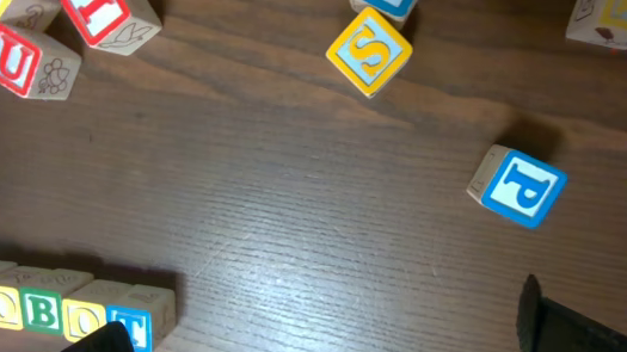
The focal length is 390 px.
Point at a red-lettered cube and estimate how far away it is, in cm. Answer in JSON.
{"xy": [110, 12], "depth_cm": 19.1}
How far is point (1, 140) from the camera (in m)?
0.25
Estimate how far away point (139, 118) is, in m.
0.23
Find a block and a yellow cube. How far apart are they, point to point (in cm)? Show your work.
Block: at (516, 185), depth ≈ 18.0 cm
Yellow cube: at (370, 51), depth ≈ 17.7 cm
Offset in the image plane ≈ 9.2 cm
Depth offset = 18.0 − 17.7 = 0.3 cm
Total distance = √(offset in the image plane² + depth offset²) = √(9.2² + 0.3²) = 9.2 cm
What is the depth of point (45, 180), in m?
0.25
